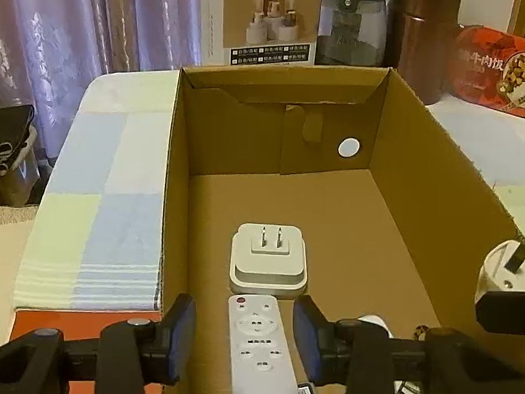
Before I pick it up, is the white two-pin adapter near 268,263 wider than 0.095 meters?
No.
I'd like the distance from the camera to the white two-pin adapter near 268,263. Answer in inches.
13.4 inches.
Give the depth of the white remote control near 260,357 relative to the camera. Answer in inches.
10.3 inches or so.
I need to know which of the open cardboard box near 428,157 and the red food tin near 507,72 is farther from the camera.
The red food tin is more distant.
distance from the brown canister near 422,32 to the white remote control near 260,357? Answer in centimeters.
Close to 51.2 centimeters.
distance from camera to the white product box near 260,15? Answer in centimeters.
Close to 49.3 centimeters.
